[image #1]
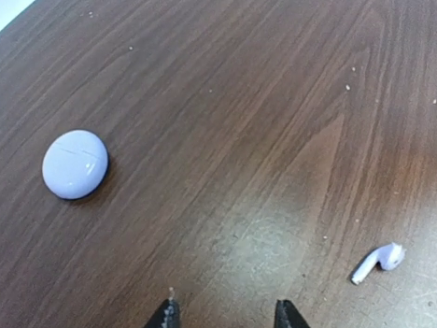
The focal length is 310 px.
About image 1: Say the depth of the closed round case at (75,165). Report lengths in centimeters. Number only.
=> 19.2
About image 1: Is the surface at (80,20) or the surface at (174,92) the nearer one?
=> surface at (174,92)
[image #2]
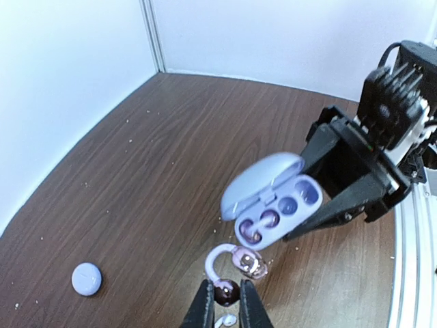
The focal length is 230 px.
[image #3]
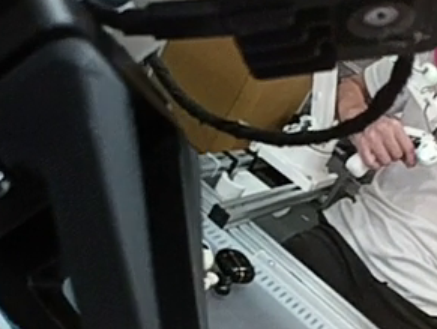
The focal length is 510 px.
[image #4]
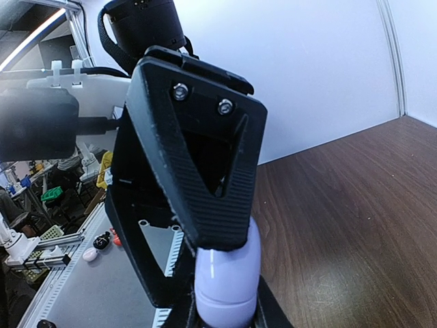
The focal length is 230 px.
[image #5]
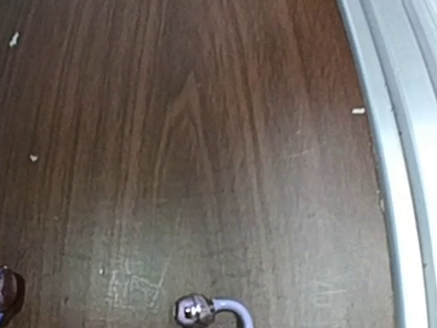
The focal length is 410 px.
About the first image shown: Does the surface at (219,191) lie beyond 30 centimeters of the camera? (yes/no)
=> no
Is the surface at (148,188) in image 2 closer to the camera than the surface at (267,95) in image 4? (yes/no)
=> yes
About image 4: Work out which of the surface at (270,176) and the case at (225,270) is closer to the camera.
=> case at (225,270)
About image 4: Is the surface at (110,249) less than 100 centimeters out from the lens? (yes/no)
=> yes
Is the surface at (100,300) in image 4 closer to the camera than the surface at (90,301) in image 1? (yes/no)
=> no
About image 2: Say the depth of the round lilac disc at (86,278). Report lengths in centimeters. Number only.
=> 26.0
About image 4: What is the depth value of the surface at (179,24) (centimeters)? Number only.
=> 15.9
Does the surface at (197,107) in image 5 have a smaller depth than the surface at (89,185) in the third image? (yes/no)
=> no
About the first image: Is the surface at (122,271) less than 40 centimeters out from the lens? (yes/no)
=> yes
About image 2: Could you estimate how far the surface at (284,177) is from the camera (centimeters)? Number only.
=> 14.7
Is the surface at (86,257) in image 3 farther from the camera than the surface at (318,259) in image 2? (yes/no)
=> no
